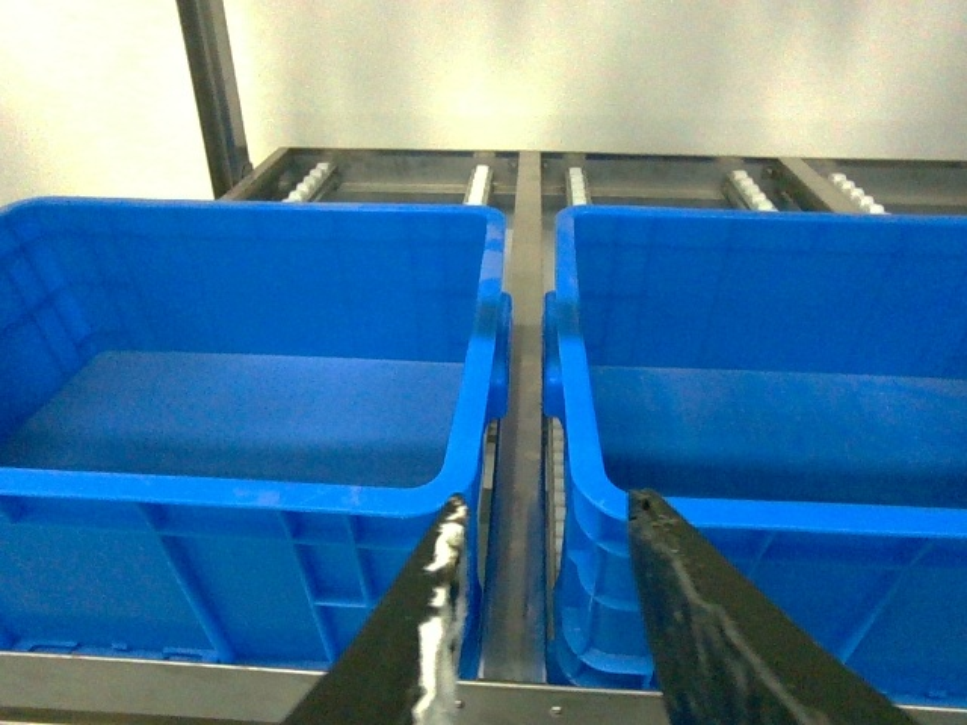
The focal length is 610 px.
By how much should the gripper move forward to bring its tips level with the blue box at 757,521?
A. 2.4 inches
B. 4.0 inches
B
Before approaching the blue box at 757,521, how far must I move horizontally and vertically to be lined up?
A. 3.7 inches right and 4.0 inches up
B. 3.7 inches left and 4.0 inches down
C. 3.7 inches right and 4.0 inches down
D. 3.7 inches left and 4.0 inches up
C
